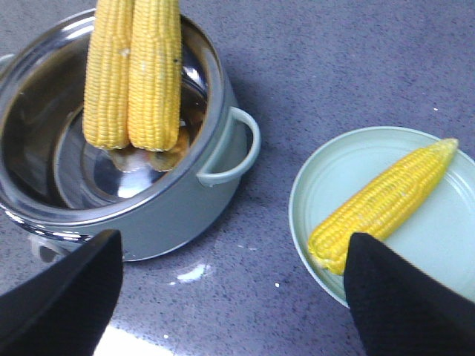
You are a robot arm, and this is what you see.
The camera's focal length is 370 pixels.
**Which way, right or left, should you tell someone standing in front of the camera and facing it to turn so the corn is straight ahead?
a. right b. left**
b. left

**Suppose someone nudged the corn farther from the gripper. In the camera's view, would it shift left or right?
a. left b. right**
b. right

